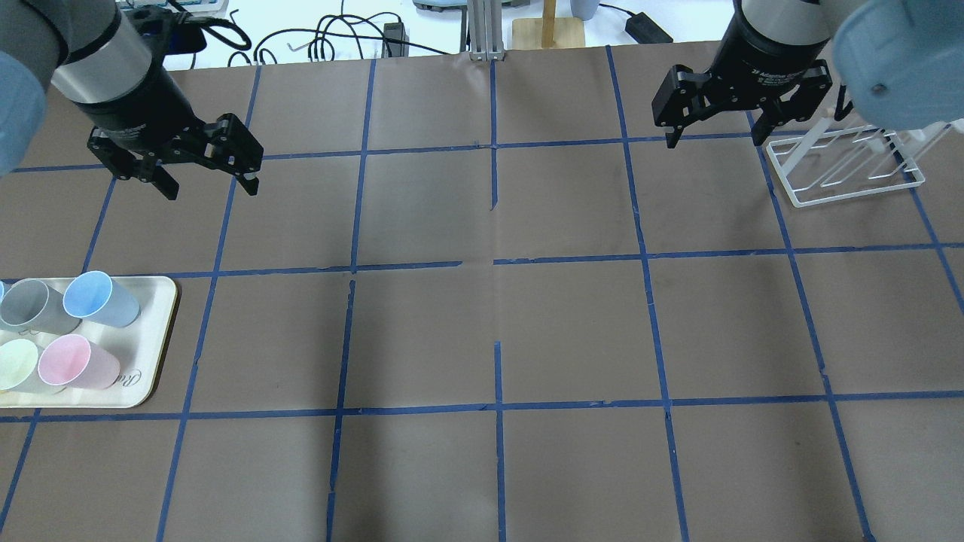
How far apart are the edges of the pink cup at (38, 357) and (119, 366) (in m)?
0.10
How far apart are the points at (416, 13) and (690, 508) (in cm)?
115.4
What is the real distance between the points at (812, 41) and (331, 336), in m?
0.72
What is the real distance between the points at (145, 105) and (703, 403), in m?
0.77
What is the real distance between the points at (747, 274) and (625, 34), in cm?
63.2
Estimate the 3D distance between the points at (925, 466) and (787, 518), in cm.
20.8
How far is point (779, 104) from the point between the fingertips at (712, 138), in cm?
7.6
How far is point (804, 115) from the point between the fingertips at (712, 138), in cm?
8.7
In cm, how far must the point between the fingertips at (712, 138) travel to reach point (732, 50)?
15.4
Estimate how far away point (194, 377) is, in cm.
83.1
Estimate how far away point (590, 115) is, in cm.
99.6
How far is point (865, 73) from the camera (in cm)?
27.1
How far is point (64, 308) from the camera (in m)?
0.82
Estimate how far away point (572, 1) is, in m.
1.17
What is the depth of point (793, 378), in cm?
77.9
